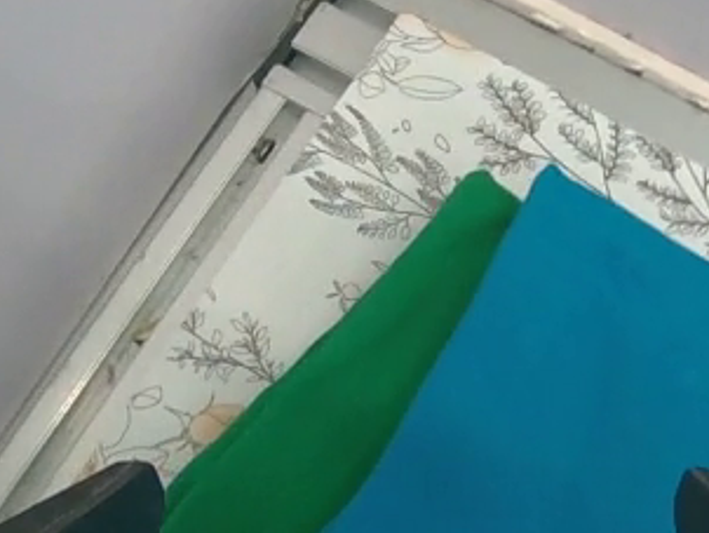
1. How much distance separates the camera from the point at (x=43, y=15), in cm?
25 centimeters.
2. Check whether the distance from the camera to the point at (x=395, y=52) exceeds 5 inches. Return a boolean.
True
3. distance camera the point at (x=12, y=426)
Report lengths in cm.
30 centimeters.
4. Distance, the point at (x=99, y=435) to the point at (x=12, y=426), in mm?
41 millimeters.
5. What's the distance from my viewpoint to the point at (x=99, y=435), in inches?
11 inches.
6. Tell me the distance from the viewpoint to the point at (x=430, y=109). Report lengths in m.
0.31 meters.
